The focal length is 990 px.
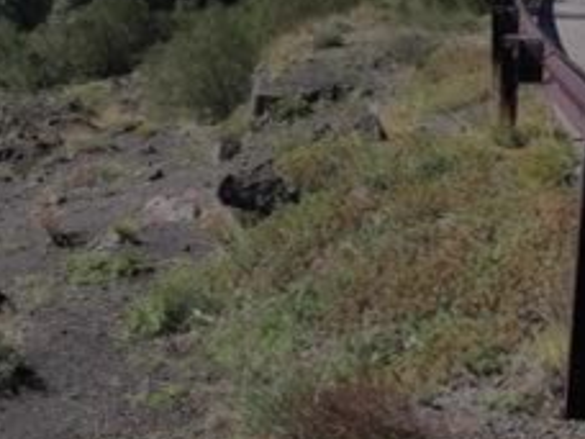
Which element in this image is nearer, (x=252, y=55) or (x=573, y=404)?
(x=573, y=404)

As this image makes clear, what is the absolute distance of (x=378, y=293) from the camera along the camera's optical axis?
6.72 m

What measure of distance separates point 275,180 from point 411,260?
3.64 metres

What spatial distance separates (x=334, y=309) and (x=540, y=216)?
145 cm

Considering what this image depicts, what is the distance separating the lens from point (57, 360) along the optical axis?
8.40 metres

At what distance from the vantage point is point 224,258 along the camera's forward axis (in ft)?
30.1

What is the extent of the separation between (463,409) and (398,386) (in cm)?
45

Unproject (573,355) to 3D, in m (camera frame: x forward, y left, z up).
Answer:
(4.56, -1.19, -0.57)

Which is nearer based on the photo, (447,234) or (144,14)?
(447,234)

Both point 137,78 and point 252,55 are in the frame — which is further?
point 137,78

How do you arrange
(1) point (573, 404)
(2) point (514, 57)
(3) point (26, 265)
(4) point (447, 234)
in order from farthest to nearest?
1. (3) point (26, 265)
2. (2) point (514, 57)
3. (4) point (447, 234)
4. (1) point (573, 404)

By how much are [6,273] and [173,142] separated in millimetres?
9943

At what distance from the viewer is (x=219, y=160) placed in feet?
51.2

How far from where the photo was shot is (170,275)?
9458 mm

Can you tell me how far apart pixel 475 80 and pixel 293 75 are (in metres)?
6.10

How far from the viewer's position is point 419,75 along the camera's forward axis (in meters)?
14.4

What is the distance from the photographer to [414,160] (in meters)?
9.07

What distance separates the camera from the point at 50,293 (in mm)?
10192

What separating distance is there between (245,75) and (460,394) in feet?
70.8

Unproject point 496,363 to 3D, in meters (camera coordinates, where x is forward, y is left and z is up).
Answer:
(5.48, -1.05, -0.74)

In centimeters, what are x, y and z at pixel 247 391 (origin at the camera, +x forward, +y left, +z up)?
(626, 29, -106)

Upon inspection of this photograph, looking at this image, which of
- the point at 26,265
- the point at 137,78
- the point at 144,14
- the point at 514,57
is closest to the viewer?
the point at 514,57

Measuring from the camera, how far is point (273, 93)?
1715 centimetres
